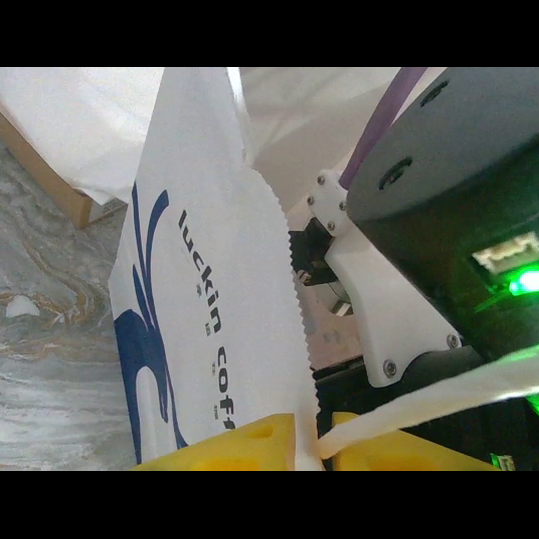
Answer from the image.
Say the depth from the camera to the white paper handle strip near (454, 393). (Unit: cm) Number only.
5.8
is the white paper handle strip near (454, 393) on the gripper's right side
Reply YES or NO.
YES
